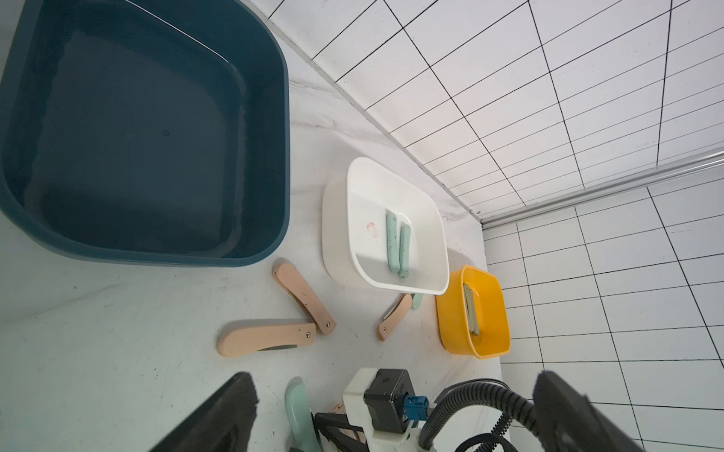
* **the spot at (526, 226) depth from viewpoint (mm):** 884
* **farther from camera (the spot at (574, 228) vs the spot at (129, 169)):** spot at (574, 228)
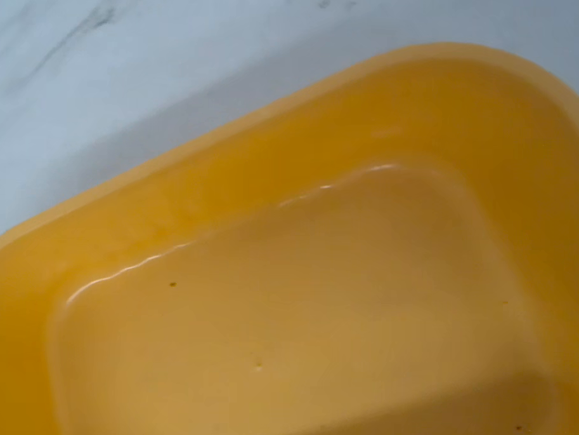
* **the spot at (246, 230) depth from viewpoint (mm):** 217
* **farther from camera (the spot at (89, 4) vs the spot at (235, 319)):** spot at (89, 4)
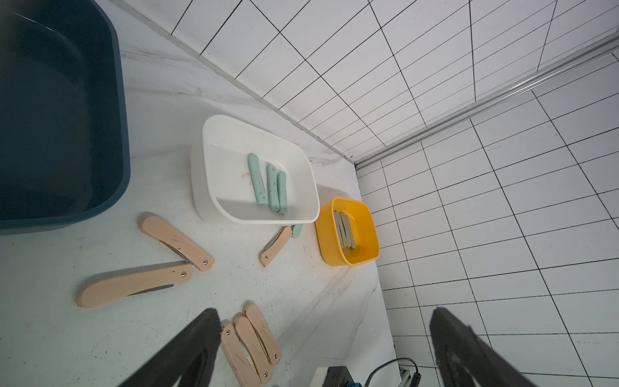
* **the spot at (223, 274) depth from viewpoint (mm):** 321
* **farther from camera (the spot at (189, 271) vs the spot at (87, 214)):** spot at (189, 271)
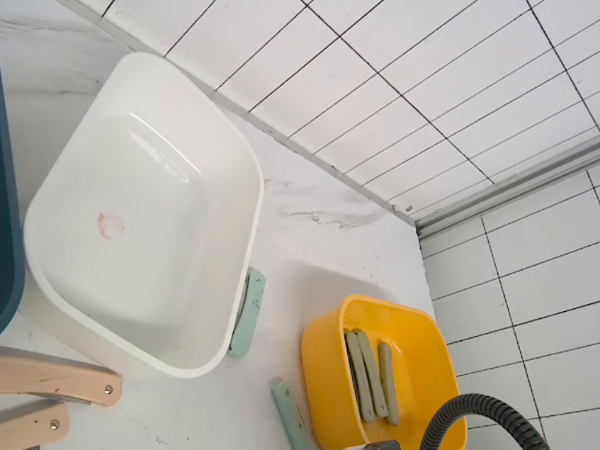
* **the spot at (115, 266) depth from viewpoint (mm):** 368
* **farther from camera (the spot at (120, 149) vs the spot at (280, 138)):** spot at (280, 138)
